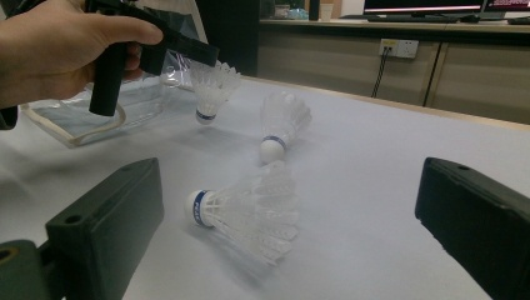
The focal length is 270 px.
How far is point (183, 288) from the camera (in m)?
0.16
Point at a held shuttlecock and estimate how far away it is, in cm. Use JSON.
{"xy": [214, 84], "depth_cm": 33.0}
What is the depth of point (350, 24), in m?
1.40
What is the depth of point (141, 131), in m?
0.36
